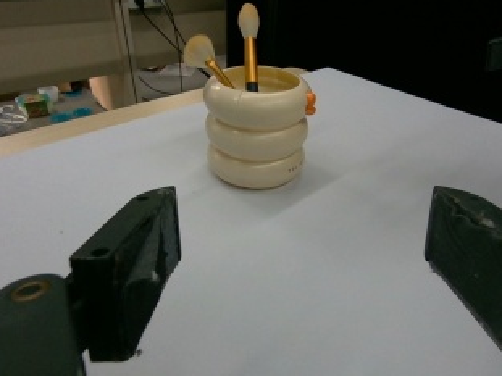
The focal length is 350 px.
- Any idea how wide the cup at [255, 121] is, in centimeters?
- 10 centimeters
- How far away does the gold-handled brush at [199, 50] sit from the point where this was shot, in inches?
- 12 inches
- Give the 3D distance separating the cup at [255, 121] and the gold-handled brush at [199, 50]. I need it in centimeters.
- 8 centimeters
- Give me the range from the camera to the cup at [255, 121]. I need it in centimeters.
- 30 centimeters
